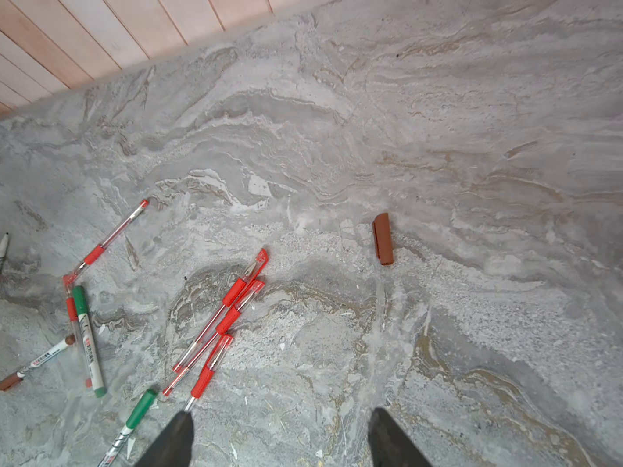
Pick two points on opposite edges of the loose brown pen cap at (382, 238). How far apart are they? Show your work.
Actual size ≈ 4.2 cm
Edge pixels: (379, 214), (386, 265)
Size in the image = √((386 - 379)² + (265 - 214)²) = 51 px
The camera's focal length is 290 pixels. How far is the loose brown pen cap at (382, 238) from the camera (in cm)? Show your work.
Depth = focal length · actual size / size in the image = 290 · 4.2 / 51 = 23.9 cm
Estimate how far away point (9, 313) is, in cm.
43.9
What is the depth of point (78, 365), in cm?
36.5
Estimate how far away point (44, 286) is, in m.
0.424
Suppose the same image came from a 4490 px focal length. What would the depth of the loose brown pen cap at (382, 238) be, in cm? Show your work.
Depth = focal length · actual size / size in the image = 4490 · 4.2 / 51 = 369.8 cm
